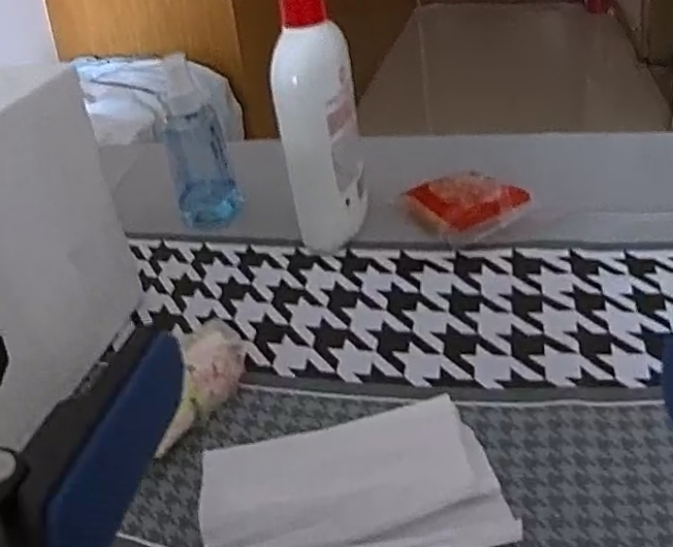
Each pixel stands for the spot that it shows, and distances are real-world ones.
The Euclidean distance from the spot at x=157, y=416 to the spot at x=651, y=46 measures 2.91 meters.
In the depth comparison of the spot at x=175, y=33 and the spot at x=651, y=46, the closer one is the spot at x=175, y=33.
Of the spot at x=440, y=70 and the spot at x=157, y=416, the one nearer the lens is the spot at x=157, y=416.
